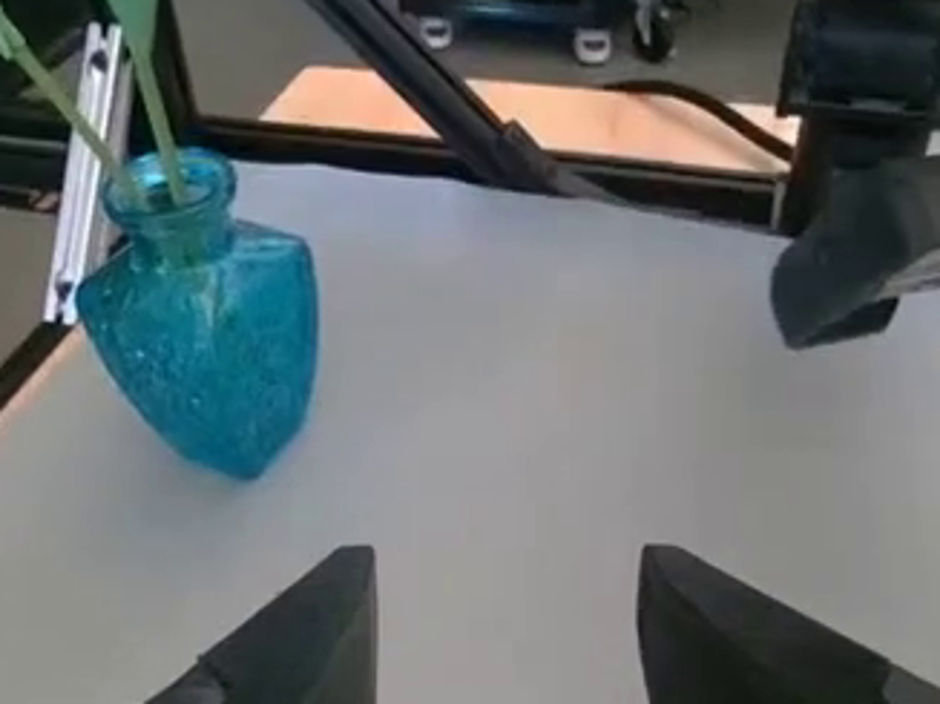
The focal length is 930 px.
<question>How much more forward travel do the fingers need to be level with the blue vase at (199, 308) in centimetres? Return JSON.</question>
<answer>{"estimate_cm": 22.4}</answer>
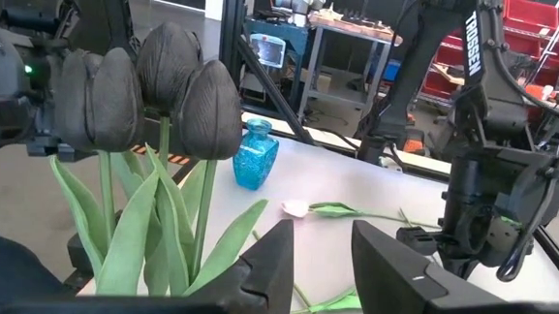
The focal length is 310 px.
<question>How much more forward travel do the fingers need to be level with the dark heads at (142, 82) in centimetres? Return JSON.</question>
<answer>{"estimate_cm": 6.2}</answer>
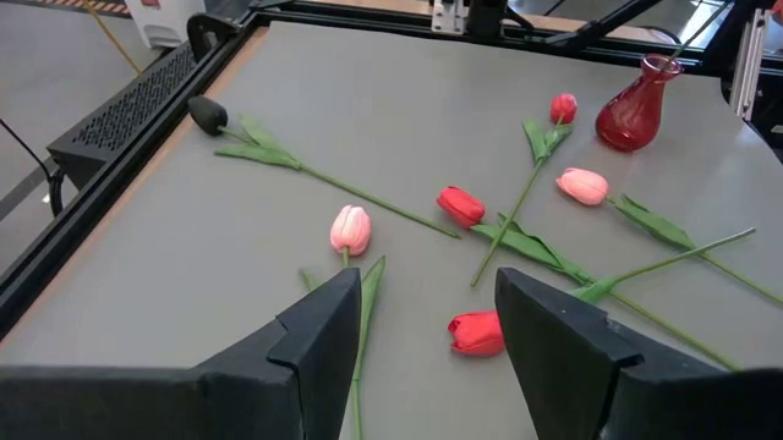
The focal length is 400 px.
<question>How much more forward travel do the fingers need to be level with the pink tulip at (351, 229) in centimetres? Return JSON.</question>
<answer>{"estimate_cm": 22.1}</answer>
